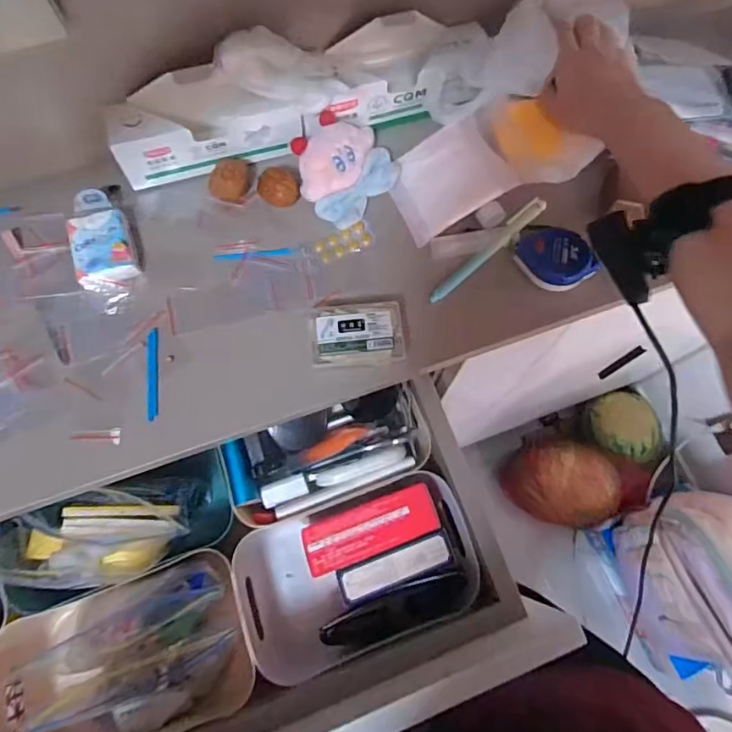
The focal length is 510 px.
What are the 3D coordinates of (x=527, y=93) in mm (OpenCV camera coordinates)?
(153, -259, 457)

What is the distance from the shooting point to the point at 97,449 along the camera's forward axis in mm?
416

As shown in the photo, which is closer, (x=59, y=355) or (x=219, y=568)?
(x=59, y=355)

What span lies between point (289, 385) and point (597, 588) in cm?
119.3

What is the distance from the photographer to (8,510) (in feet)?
1.318

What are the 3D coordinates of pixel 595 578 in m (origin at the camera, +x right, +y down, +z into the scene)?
(0.569, 0.517, 1.326)

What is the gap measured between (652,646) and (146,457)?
1.288 metres

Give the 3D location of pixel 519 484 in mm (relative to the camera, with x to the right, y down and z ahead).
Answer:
(399, 298, 1362)

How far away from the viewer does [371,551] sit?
0.488 meters

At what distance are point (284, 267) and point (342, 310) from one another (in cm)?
7.5

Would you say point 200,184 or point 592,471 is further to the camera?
point 592,471

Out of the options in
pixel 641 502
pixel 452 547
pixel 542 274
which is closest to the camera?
pixel 542 274

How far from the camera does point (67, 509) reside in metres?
0.486

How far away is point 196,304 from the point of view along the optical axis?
458 millimetres

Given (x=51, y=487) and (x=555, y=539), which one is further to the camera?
(x=555, y=539)

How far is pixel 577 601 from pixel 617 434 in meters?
0.430

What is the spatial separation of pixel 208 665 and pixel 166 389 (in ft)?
0.885

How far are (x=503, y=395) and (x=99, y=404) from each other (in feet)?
3.154

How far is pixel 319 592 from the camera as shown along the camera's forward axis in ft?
1.814

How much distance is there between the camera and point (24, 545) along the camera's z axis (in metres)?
0.503

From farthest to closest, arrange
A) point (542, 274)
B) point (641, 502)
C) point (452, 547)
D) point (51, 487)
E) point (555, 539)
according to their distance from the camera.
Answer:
point (555, 539), point (641, 502), point (452, 547), point (542, 274), point (51, 487)

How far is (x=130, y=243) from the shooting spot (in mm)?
468

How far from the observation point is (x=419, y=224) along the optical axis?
0.476 metres
